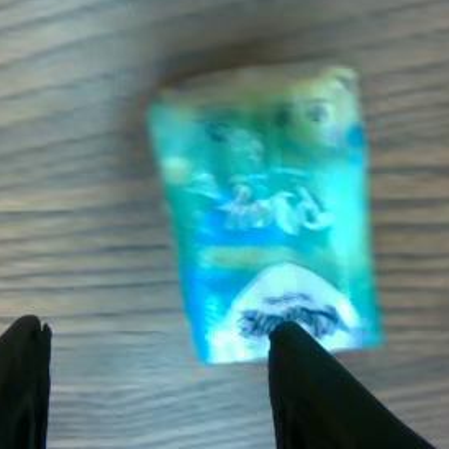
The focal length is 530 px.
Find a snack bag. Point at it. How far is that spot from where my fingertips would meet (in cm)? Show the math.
Where the fingertips would meet: pixel (172, 346), depth ≈ 9.5 cm
Snack bag: pixel (256, 130), depth ≈ 12.2 cm
Ahead = object depth − fingertip depth = 12.2 − 9.5 = 2.7 cm
Right of the fingertips ≈ 1.9 cm
Down from the fingertips ≈ -4.0 cm
Distance = √(ahead² + right² + down²) = √(2.7² + 1.9² + (-4.0)²) = 5.2 cm
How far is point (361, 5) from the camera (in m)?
0.142
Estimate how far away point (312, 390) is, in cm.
7.2
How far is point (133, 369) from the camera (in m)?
0.174
